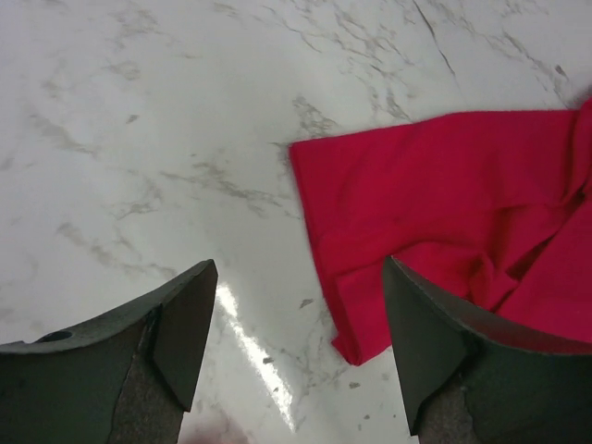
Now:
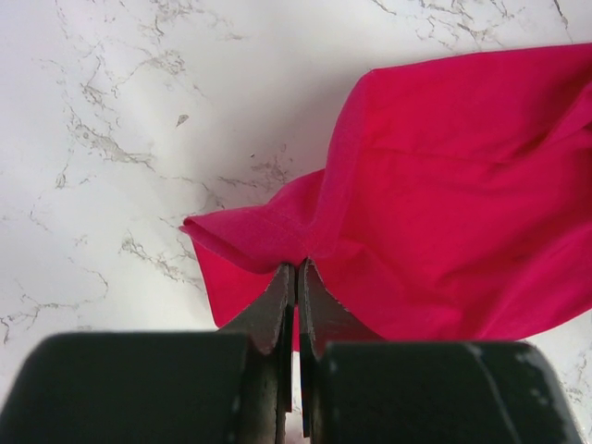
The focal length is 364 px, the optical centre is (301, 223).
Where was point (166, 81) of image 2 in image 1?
[122, 86]
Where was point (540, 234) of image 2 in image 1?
[442, 239]
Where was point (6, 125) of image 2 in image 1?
out of view
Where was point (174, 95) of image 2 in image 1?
[127, 98]
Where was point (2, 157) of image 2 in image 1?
out of view
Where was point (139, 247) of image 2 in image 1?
[75, 231]
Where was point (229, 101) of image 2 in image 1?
[177, 107]
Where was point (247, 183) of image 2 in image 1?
[186, 179]
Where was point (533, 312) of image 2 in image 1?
hidden
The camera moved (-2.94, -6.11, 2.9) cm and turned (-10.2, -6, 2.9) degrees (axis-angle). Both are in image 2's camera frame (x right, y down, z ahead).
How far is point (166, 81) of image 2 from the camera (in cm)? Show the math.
Match in image 1: (122, 86)
Lens distortion: small
Corrected for the turn = (122, 86) rotated by (10.2, 6, -2.9) degrees = (146, 24)
Parallax in y = 24 - 81 = -57 px
Pixels from centre = 24 - 223 = -199 px
Depth = (focal length * move down - pixels from centre * move ahead) / parallax = (364 * (-6.11) - (-199) * 2.9) / (-57) = (-2224.04 - (-577.1)) / (-57) = -1646.94 / (-57) = 28.9 cm
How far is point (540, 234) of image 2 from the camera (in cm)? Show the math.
Match in image 1: (442, 239)
Lens distortion: small
Corrected for the turn = (442, 239) rotated by (10.2, 6, -2.9) degrees = (489, 164)
Parallax in y = 164 - 234 = -70 px
Pixels from centre = 164 - 223 = -59 px
Depth = (focal length * move down - pixels from centre * move ahead) / parallax = (364 * (-6.11) - (-59) * 2.9) / (-70) = (-2224.04 - (-171.1)) / (-70) = -2052.94 / (-70) = 29.3 cm
